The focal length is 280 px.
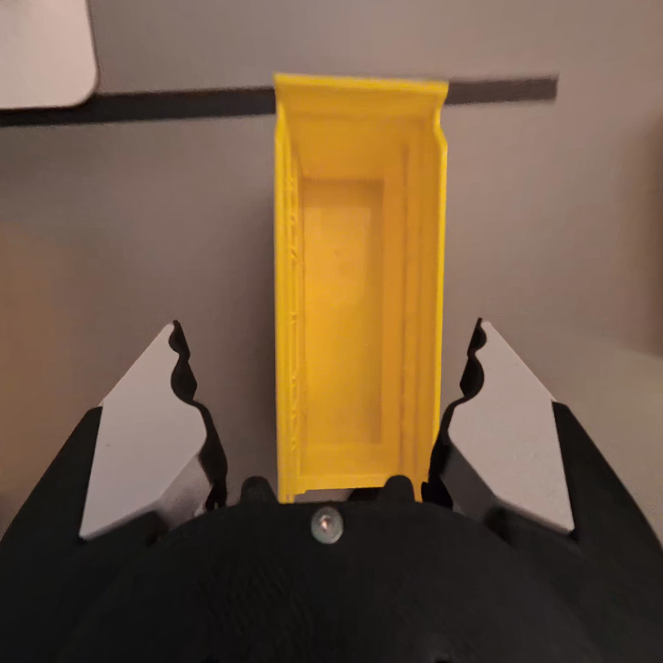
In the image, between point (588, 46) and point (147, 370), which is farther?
point (588, 46)

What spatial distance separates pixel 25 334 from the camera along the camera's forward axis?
25.8 centimetres

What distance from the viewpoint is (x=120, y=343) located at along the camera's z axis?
0.27 meters

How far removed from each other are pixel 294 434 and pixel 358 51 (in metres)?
0.35

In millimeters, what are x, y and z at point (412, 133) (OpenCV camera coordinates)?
(59, -145, 203)

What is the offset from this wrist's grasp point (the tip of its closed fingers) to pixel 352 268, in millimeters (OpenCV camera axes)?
(23, -49, 121)

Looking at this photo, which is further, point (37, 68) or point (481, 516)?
point (37, 68)

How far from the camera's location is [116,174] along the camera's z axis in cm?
25.4

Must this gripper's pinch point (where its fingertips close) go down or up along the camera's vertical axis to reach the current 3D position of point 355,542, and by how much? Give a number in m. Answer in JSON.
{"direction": "down", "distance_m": 0.049}

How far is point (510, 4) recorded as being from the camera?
0.879 ft

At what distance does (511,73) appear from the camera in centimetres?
27.3

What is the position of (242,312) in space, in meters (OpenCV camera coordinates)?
(-0.087, -0.018, 0.271)

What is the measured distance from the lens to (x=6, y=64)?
238mm

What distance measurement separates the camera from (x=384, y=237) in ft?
0.89

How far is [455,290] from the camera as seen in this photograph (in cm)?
28.5

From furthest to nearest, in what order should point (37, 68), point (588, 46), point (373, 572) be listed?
point (588, 46)
point (37, 68)
point (373, 572)

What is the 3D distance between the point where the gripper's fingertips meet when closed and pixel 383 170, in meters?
0.17

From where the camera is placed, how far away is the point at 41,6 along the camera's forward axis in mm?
236

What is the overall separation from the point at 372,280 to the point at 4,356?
35.3 cm

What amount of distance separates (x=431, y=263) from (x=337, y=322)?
0.12 metres

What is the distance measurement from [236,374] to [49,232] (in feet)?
0.69

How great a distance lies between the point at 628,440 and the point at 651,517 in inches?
3.92

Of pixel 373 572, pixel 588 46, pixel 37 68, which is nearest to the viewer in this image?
pixel 373 572

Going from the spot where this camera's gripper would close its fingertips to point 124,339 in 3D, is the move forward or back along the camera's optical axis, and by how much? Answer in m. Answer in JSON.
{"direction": "forward", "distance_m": 0.112}

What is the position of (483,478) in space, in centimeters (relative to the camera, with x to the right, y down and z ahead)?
(3.3, 3.2, 6.1)

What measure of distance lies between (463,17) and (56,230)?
431 millimetres

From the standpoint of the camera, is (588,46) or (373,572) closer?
(373,572)
